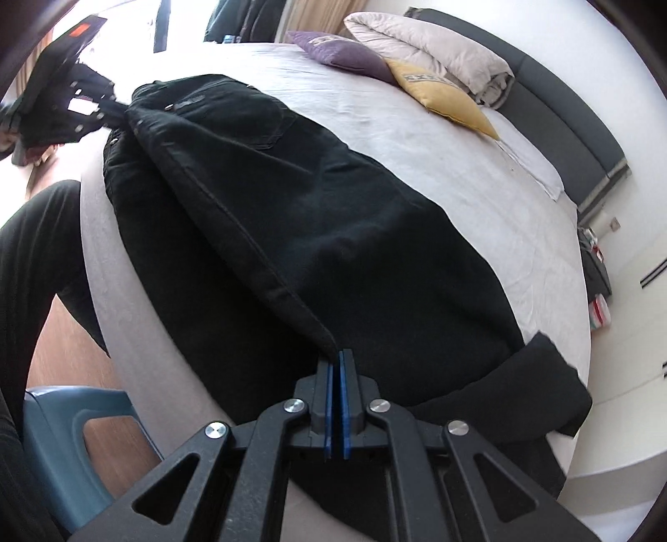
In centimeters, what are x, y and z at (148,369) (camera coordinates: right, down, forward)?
(-12.6, 5.4, 13.5)

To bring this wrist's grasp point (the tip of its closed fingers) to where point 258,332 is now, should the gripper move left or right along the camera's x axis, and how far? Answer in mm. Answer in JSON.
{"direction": "left", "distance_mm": 49}

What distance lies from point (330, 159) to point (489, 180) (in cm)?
51.3

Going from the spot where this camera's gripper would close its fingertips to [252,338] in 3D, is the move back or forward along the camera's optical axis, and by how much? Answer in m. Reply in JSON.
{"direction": "forward", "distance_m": 0.028}

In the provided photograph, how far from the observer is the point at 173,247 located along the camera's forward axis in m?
0.17

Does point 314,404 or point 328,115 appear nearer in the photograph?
point 314,404

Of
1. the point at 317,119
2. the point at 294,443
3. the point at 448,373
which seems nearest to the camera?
the point at 294,443

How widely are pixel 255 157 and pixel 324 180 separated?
0.07m

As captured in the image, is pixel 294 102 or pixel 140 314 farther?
pixel 294 102

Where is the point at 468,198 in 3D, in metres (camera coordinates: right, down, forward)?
(0.249, -0.169, 0.404)

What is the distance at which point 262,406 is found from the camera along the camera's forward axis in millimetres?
144

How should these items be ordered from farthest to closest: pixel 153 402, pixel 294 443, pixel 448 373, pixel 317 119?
pixel 317 119
pixel 448 373
pixel 153 402
pixel 294 443

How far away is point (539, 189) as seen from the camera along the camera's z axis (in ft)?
2.74

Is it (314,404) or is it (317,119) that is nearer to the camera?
(314,404)

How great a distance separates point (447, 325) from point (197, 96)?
0.41 meters

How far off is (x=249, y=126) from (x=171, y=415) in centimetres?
28.9

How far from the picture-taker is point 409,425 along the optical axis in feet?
0.23

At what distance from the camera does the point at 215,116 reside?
228 millimetres

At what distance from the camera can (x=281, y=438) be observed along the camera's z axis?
0.07 m

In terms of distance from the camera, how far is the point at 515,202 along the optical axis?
1.742 ft

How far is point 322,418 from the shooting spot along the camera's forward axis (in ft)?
0.25

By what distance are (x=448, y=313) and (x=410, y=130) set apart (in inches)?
19.79

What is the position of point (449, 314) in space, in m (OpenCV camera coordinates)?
(0.094, 0.019, 0.193)

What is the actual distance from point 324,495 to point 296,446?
10.5 centimetres

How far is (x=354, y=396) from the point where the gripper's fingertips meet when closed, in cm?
4.5

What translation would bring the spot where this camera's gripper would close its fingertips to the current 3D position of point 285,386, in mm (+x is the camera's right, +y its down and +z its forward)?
(-31, 24, 22)

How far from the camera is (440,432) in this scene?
0.227ft
